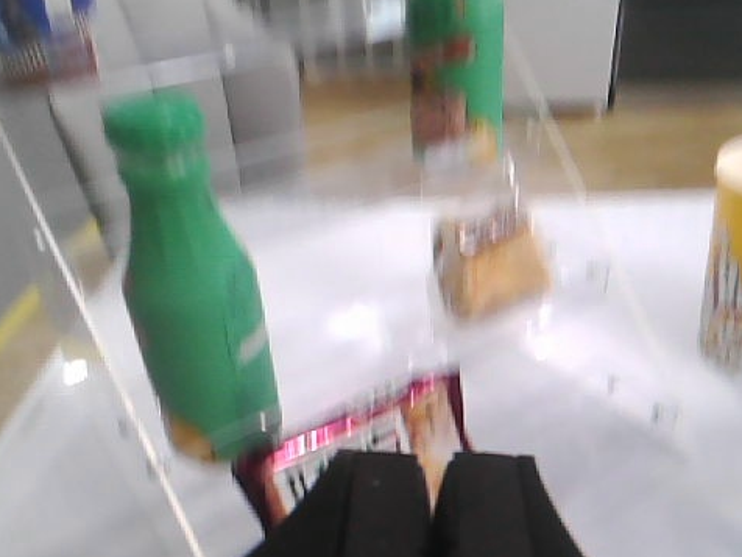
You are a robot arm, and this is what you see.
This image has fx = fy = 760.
(1) Figure out the length of the green bottle at x=190, y=283.
Solution: 188 mm
(2) Width of the green bottle at x=190, y=283 please.
Solution: 61 mm
